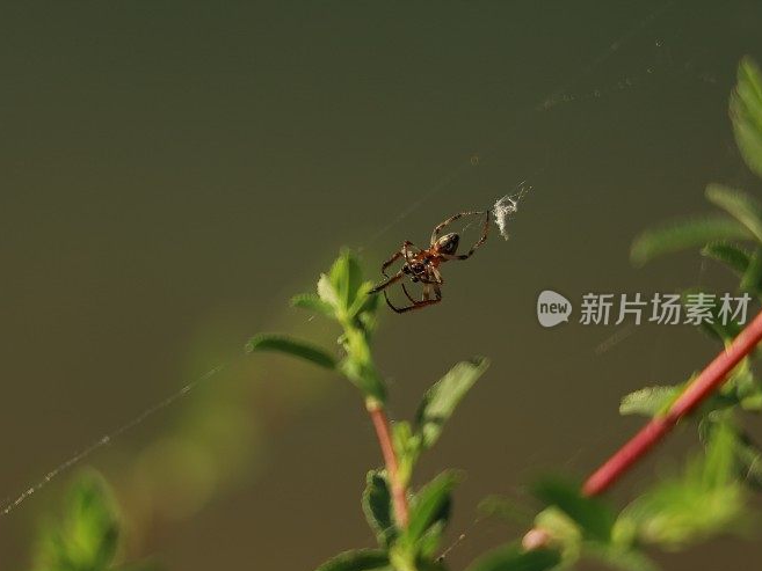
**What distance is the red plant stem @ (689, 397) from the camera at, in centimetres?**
The red plant stem @ (689, 397) lies at roughly 15.8 centimetres from the camera.

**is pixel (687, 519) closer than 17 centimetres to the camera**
yes

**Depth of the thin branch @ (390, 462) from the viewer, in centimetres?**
The thin branch @ (390, 462) has a depth from the camera of 17.7 centimetres.

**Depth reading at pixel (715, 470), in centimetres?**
Seen from the camera, pixel (715, 470) lies at a depth of 13.1 centimetres.

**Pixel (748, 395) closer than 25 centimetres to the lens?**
yes

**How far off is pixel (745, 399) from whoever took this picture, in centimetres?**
From the viewpoint of this photo, pixel (745, 399) is 17.8 centimetres away.

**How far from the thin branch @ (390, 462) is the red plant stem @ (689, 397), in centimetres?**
The thin branch @ (390, 462) lies at a distance from the red plant stem @ (689, 397) of about 4.0 centimetres.

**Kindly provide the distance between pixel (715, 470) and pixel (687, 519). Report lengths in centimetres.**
As the crow flies, pixel (715, 470) to pixel (687, 519) is 0.5 centimetres.

